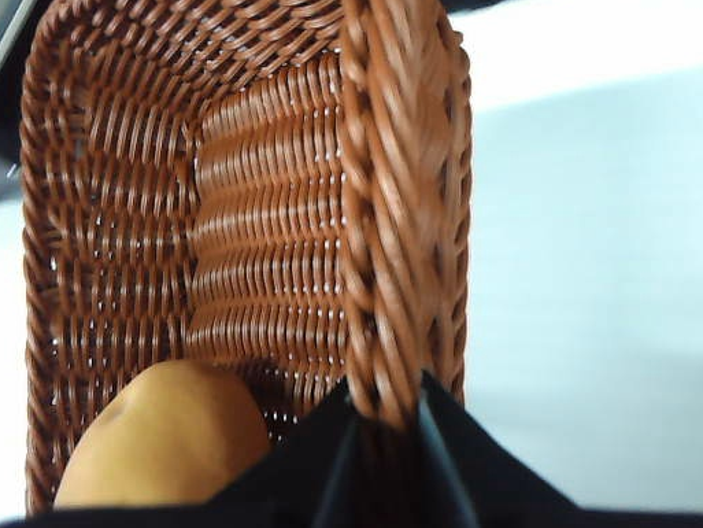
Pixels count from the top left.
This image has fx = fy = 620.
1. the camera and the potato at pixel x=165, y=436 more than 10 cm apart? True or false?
True.
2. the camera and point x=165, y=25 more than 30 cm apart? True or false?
False.
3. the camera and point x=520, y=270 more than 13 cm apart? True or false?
True.
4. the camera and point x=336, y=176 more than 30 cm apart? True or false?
False.
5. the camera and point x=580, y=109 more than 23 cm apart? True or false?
True.
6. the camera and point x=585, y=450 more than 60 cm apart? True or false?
False.
